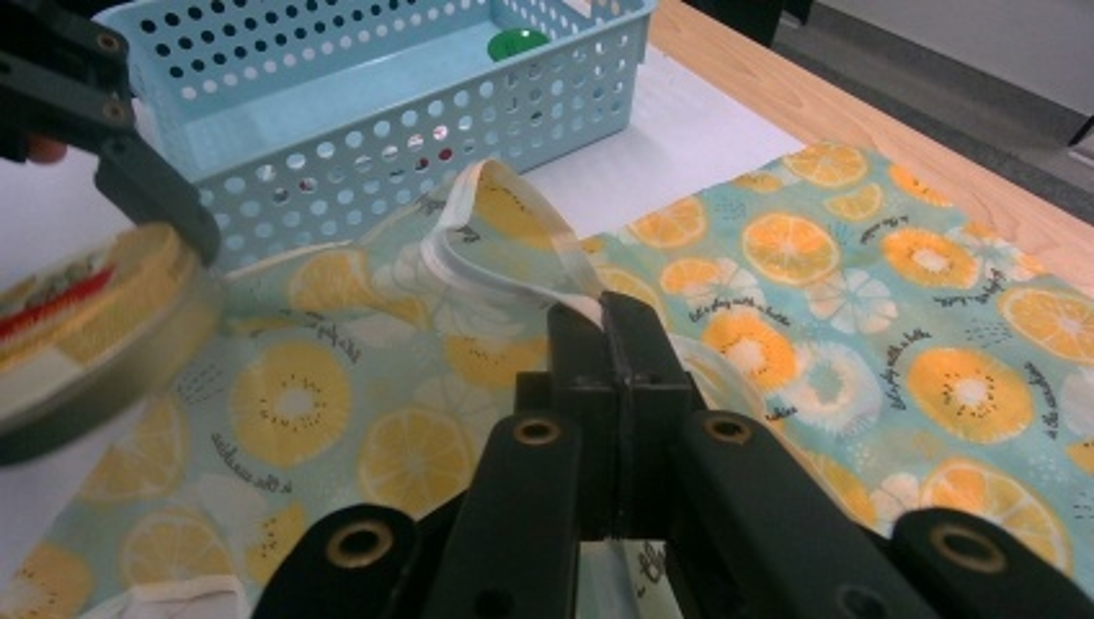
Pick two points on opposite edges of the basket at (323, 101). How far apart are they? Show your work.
True size ≈ 27.6 cm
Opposite edges: (150, 134), (605, 134)
Size in pixels = 605 - 150 = 455 px
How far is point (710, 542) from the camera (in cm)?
6.6
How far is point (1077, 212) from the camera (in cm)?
116.4
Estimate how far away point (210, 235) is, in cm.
16.3
